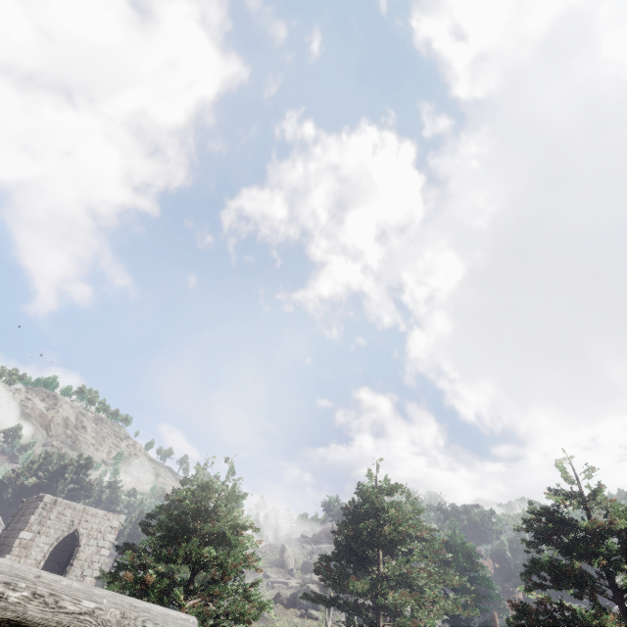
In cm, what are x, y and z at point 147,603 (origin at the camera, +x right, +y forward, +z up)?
(-200, 377, -350)

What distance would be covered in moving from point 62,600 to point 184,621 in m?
1.52

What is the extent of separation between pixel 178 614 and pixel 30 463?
212 feet

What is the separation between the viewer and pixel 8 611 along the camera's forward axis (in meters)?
2.91

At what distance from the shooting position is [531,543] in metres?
11.4

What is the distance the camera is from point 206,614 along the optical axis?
31.1 ft

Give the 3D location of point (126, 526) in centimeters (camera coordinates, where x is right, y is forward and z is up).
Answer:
(-3241, 5444, -3700)

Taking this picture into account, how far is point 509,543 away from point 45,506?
243 feet

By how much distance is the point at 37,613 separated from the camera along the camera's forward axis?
303 centimetres

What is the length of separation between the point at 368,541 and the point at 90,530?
66.8 ft

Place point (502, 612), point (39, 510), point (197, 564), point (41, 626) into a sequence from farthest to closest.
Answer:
point (502, 612)
point (39, 510)
point (197, 564)
point (41, 626)

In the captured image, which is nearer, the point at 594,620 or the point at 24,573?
the point at 24,573

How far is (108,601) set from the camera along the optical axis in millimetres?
3465

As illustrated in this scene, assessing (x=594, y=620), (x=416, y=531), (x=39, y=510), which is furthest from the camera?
(x=39, y=510)

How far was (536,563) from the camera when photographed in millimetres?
10602

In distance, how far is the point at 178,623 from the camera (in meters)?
3.85

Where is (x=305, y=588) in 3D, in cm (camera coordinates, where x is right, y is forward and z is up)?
(-105, 3947, -3460)

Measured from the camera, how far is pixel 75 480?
50000 millimetres

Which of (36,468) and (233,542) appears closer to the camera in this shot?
(233,542)

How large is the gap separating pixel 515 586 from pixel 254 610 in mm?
70149

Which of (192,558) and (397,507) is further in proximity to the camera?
(397,507)

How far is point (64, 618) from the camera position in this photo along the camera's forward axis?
3145 millimetres

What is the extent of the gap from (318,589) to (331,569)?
29841 mm
